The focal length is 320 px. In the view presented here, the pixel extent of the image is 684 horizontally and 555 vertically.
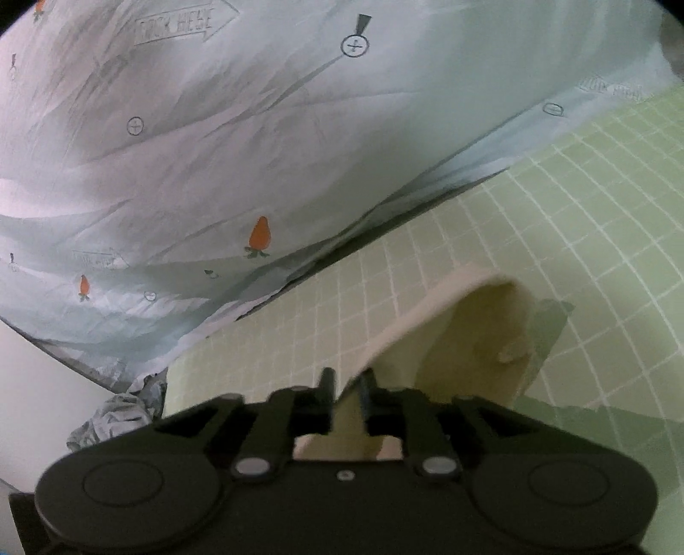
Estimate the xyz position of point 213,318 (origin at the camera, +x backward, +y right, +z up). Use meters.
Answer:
(-0.597, -0.275, -0.047)

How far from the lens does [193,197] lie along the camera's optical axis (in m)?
0.38

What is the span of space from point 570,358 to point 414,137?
0.29 m

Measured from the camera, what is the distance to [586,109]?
0.30 meters

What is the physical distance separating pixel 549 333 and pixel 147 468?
0.859 feet

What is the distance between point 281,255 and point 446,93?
0.31m

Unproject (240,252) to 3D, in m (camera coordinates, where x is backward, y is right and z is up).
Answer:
(-0.440, -0.159, 0.061)

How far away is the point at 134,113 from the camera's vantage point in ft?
0.98

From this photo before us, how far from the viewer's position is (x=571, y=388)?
180mm

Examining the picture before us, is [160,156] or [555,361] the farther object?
[160,156]

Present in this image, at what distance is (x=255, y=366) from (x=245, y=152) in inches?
11.65

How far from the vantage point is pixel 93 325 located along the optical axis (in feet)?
1.87

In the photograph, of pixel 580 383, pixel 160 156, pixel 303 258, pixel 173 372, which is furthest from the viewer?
pixel 173 372

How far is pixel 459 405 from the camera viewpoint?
0.08 meters

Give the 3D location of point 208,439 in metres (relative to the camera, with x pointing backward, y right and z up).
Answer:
(-0.062, -0.032, -0.033)

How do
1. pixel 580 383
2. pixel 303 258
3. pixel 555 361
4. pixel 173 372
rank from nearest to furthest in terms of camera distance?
pixel 580 383, pixel 555 361, pixel 303 258, pixel 173 372

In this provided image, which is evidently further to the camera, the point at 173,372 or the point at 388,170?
the point at 173,372

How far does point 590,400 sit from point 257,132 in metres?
0.42

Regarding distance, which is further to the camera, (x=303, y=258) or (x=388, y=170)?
(x=303, y=258)

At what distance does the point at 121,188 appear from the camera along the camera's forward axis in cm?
36.0

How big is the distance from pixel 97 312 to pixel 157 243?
0.33 m

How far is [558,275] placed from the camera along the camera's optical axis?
0.23 meters

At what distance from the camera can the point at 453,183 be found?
0.39 metres
